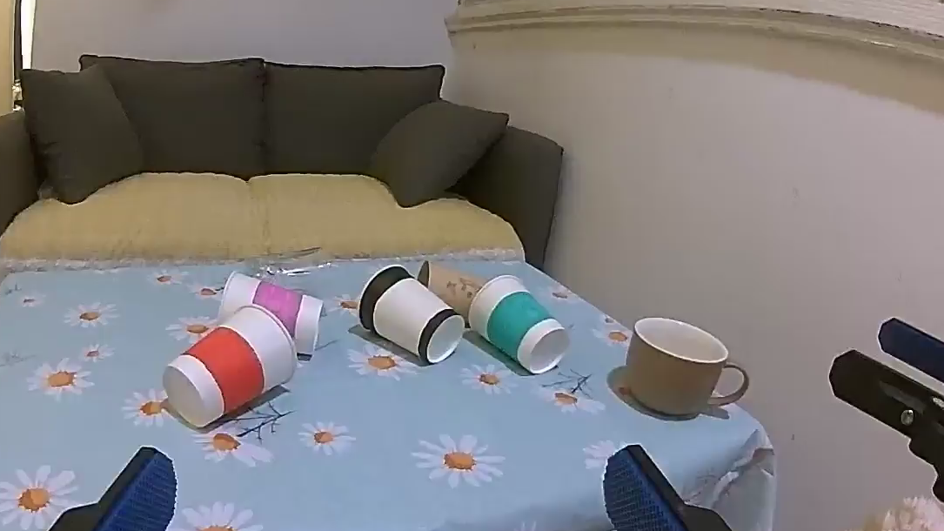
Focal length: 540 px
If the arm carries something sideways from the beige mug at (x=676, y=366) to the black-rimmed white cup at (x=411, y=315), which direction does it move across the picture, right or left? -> Left
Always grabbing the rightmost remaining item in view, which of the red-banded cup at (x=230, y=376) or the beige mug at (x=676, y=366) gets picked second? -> The red-banded cup
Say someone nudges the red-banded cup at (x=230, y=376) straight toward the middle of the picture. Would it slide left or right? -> Right
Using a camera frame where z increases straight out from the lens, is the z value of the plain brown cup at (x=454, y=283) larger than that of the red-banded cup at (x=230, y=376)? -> Yes
